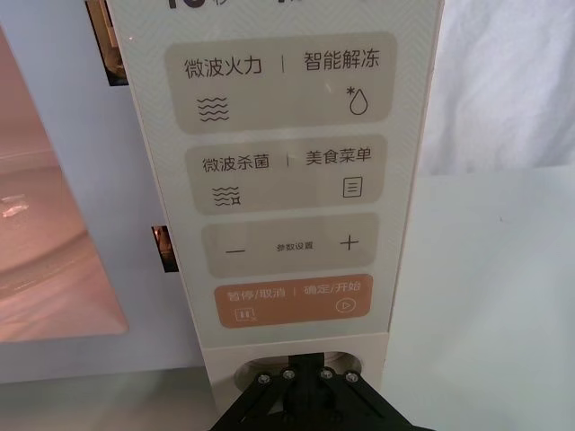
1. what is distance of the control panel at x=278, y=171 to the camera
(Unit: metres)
0.105m
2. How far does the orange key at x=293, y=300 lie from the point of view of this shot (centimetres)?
13.4cm
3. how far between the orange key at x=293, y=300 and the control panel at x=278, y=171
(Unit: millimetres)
54mm
